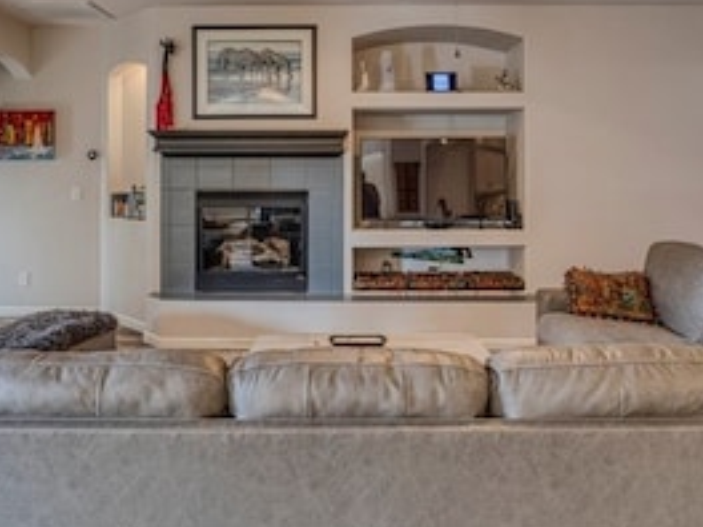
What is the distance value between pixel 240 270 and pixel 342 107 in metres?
1.52

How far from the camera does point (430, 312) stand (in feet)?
18.3

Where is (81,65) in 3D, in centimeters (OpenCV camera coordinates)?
(-248, -183, 637)

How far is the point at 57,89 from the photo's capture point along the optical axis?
6418mm

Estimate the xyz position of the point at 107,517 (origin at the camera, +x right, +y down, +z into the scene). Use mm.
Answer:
(-538, 545, 1661)

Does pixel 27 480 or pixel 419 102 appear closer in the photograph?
pixel 27 480

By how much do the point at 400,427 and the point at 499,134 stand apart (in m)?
4.62

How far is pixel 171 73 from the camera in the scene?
5.51 metres

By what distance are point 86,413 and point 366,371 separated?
2.13 feet

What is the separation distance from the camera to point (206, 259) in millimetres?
5807

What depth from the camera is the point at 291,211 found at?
5.80m

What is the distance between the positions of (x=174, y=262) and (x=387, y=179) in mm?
1819

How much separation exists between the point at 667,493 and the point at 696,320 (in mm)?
2552

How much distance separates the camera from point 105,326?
3960mm

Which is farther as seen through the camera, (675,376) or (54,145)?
(54,145)

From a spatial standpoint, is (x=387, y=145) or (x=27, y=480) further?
(x=387, y=145)

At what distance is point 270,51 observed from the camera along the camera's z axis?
5.50 m

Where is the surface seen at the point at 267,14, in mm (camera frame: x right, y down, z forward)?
(-664, -1972, 5472)

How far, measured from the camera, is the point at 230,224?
5.83 m

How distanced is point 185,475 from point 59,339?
2.03 m

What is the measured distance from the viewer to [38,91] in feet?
21.1
